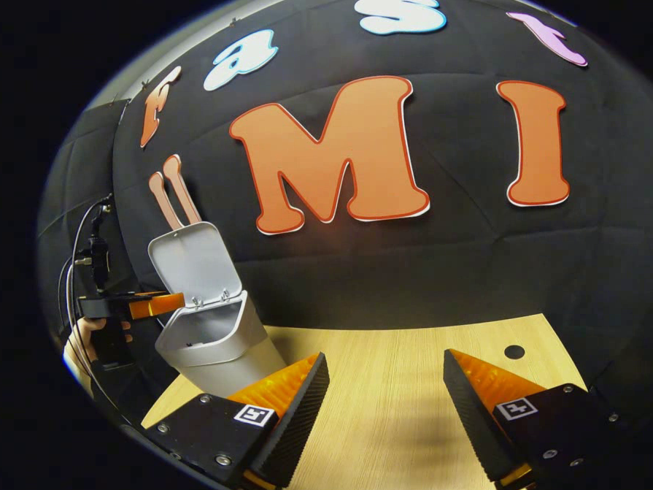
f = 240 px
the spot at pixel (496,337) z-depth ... 0.43 meters
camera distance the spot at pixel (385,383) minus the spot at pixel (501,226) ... 0.05 meters
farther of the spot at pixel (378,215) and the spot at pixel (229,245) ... the spot at pixel (229,245)
